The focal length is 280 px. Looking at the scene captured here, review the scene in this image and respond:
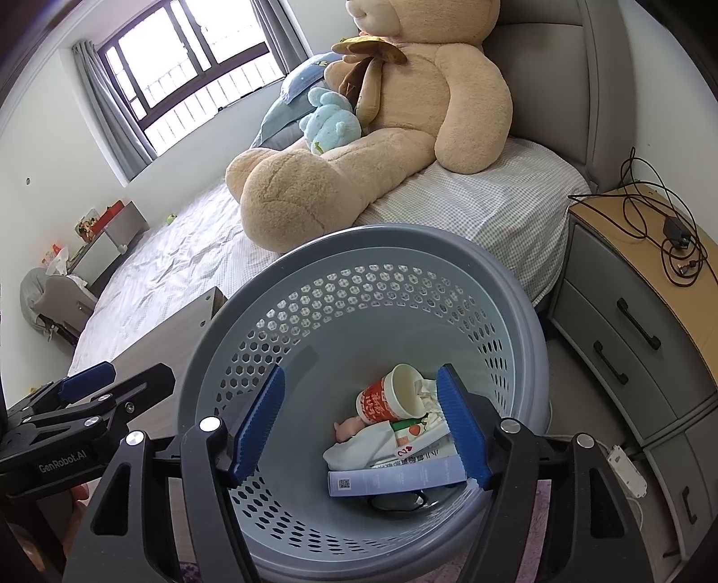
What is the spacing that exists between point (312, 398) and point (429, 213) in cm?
36.6

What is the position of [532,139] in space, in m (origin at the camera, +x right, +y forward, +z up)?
(0.451, 0.519, 0.437)

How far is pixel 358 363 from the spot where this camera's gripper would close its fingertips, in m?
0.223

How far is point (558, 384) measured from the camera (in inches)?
23.58

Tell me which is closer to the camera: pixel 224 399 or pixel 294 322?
pixel 224 399

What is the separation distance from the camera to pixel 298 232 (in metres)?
0.387

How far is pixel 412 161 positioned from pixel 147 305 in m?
0.819

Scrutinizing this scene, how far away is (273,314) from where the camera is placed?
0.272 m

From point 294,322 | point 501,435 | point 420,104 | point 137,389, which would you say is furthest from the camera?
point 420,104

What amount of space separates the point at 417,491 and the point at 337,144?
0.677 meters

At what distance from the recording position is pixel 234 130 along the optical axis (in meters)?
1.300

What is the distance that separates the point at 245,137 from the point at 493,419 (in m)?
1.822

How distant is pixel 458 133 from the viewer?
46.8cm

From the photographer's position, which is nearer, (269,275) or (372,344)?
(269,275)

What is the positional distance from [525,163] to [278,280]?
56.9cm

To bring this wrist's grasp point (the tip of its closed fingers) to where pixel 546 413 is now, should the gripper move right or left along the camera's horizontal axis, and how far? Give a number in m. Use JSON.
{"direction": "right", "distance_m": 0.079}

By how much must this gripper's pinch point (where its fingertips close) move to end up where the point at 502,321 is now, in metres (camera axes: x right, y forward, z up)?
(0.082, 0.017, 0.028)

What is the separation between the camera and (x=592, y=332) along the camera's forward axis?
47.5cm

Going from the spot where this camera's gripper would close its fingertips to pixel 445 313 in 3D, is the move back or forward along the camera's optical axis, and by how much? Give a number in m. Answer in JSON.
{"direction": "forward", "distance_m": 0.112}

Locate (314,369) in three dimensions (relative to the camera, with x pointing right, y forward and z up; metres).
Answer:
(-0.056, 0.326, -0.077)

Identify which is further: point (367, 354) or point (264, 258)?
point (264, 258)

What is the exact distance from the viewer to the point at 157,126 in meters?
1.376

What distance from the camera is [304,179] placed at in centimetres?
34.8

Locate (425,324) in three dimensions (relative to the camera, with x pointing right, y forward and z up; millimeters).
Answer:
(66, 275, -18)

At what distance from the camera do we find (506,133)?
0.446 metres

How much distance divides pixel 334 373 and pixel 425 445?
145 millimetres

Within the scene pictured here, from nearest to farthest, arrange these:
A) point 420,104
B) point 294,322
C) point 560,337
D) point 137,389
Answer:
point 137,389 → point 294,322 → point 420,104 → point 560,337
